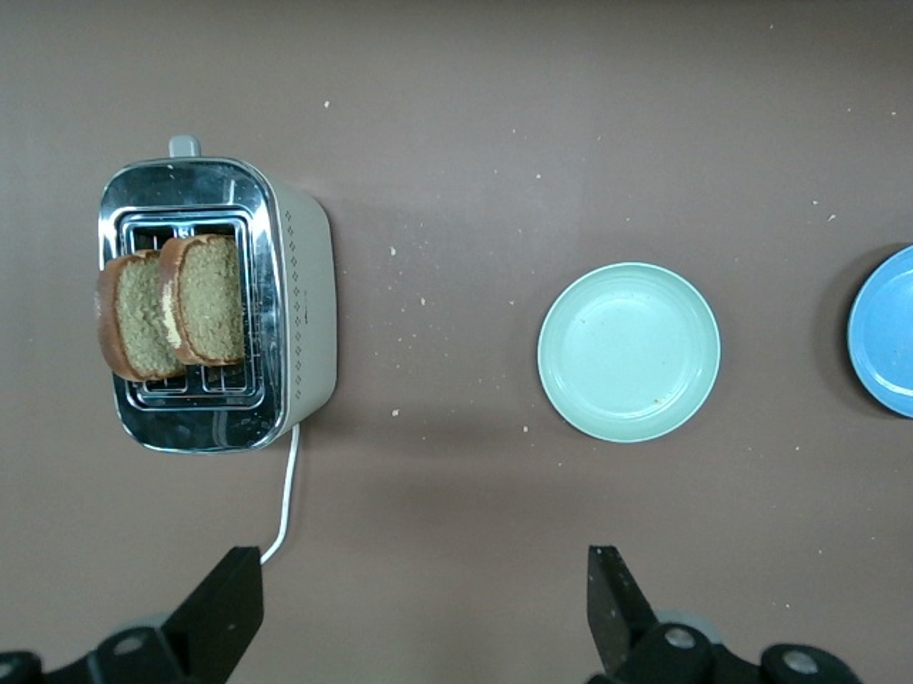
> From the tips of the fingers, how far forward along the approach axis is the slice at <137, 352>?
10.8 inches.
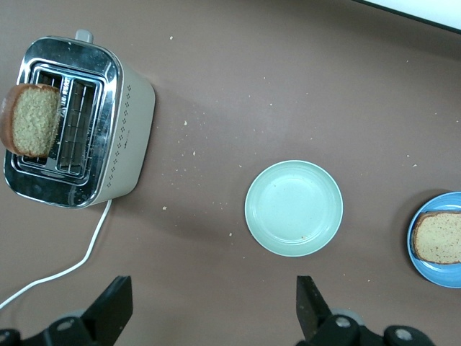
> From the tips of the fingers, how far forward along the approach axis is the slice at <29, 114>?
9.2 inches.
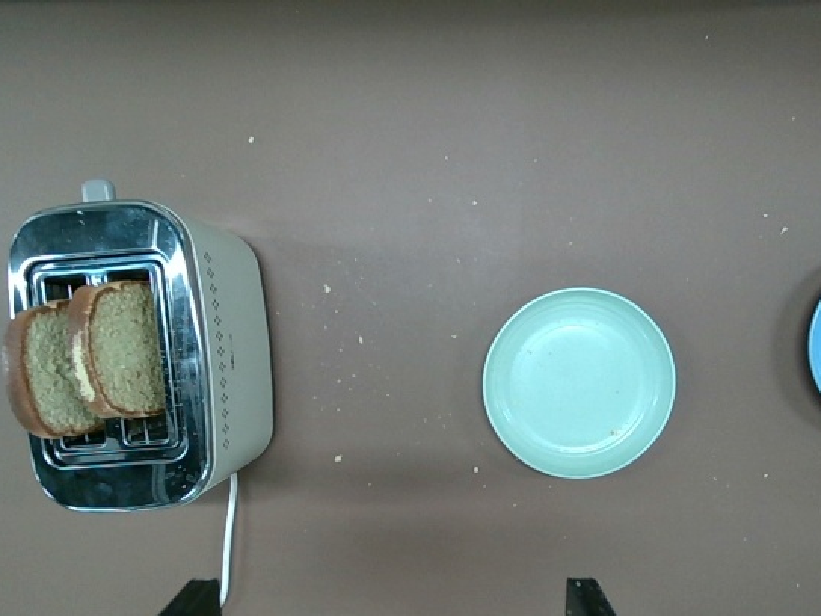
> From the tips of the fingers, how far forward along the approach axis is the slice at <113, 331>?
11.0 inches.
